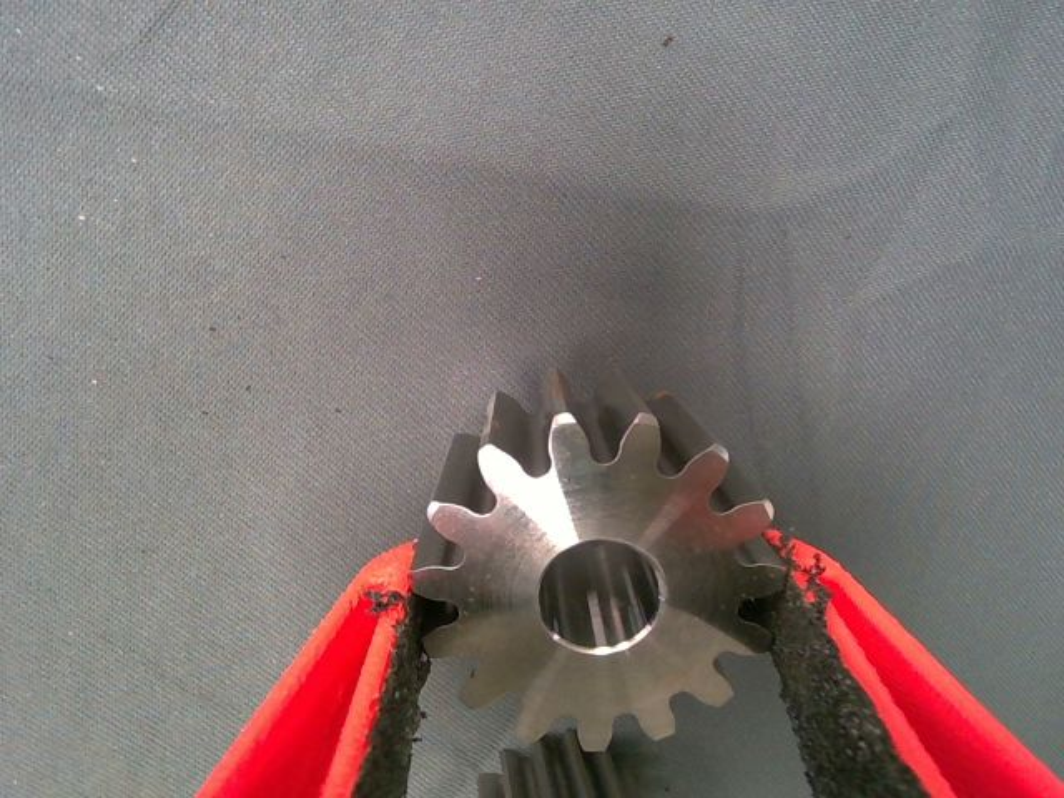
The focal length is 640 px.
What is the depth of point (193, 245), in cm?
11.5
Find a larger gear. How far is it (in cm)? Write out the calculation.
Pixel: (596, 602)
Edge pixels: (566, 717), (637, 397)
Size in pixels = √((637 - 566)² + (717 - 397)²) = 328 px
True size ≈ 4.3 cm
Distance = focal length · true size / size in pixels = 640 · 4.3 / 328 = 8.4 cm
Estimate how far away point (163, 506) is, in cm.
12.4
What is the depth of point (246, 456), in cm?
12.5
